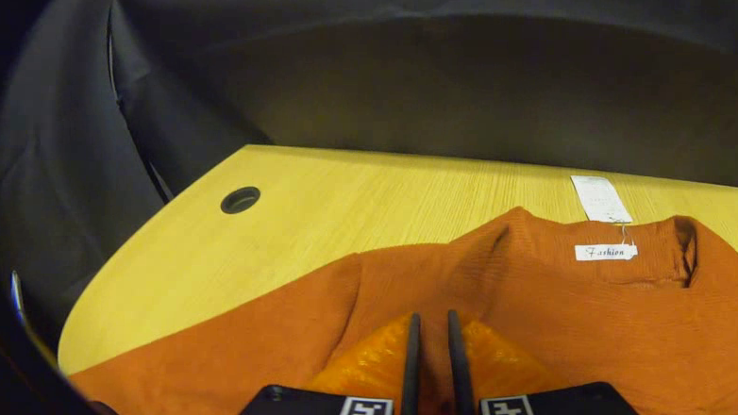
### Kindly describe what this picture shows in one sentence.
The picture shows an orange-brown knitted garment laid on a light wooden table with dark material behind it, viewed from above a gripper with two dark, slender fingers.

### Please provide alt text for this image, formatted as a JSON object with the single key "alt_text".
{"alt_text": "A rust-orange garment with a white label at its neckline, spread on a light wooden table in front of a robotic gripper."}

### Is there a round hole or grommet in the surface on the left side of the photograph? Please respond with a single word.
Yes

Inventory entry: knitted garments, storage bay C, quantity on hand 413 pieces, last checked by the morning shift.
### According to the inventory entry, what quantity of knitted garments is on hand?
413 pieces

### Looking at this photo, what's the depth of the light wooden tabletop at (359, 206)? Answer in a sentence.
I'd say 31 cm.

